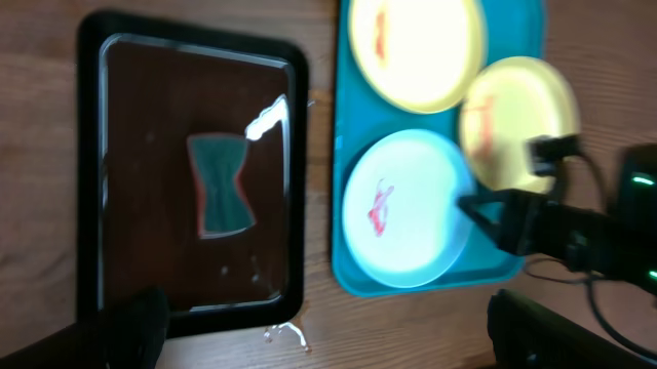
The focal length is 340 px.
Operator: what side of the gripper is the plate at 407,226 on, horizontally speaking, in this image?
Robot: right
Operator: Are the robot's fingers to the left of the black tray at 106,24? Return a boolean.
Robot: false
Operator: depth relative to the camera, the black tray at 106,24 vs the plate at 407,226: farther or closer?
Robot: closer
Operator: To drag the black tray at 106,24 across to the plate at 407,226, does it go up or down in the image?
Robot: down
